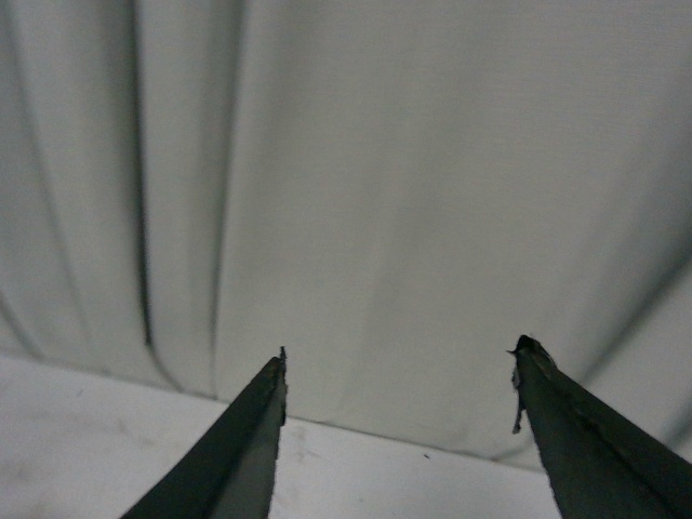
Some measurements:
3D dist the spot at pixel column 271, row 85 to the spot at pixel column 332, row 480 = 38.7 cm
3D dist the spot at pixel column 138, row 251 to the spot at pixel column 110, row 247 = 2.2 cm
3D dist the spot at pixel column 600, row 423 to the spot at pixel column 369, row 122 = 23.6 cm
lens-to-spot at pixel column 271, row 85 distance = 26.8 cm
more distant: the spot at pixel column 332, row 480 or the spot at pixel column 138, row 251 = the spot at pixel column 332, row 480
